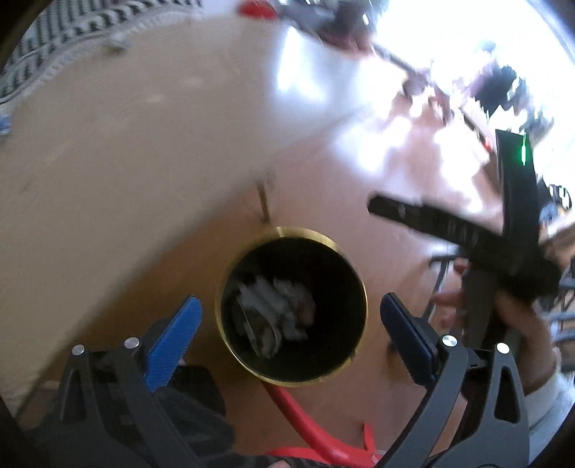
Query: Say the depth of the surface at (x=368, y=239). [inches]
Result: 32.6
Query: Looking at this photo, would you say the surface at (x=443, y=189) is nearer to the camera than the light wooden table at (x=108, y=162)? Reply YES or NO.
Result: NO
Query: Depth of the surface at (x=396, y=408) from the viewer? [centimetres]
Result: 59.2
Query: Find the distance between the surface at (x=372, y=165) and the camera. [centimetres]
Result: 101.1
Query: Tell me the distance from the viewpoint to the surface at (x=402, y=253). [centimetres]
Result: 85.3
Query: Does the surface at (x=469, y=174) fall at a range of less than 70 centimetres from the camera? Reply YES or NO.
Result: NO
